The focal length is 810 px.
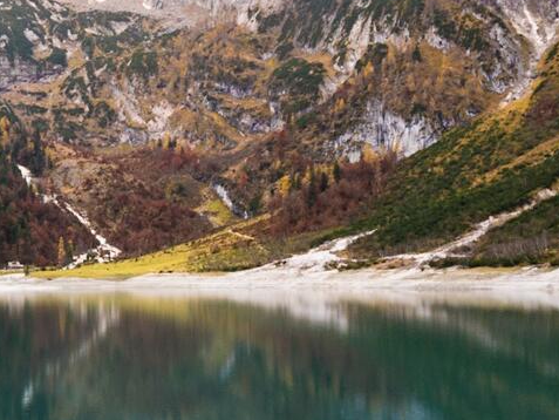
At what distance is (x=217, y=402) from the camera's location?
24773 millimetres

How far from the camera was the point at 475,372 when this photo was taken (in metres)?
29.5

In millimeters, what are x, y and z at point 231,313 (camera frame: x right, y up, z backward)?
(-4165, -7977, -62378)

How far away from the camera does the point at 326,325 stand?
1941 inches

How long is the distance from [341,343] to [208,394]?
557 inches

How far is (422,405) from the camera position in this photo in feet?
78.0

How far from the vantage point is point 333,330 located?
4606cm

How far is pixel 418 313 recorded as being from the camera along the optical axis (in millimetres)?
57030

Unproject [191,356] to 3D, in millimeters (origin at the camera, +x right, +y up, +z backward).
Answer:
(-4176, -6570, -36143)

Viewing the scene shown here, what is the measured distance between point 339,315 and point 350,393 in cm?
3173

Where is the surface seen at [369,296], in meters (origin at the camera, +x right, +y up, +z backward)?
(7.66, -8.43, -81.65)

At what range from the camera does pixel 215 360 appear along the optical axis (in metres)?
34.5

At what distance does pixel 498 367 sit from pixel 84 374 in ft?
48.9

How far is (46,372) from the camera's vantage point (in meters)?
30.8

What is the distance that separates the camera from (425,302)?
69921mm
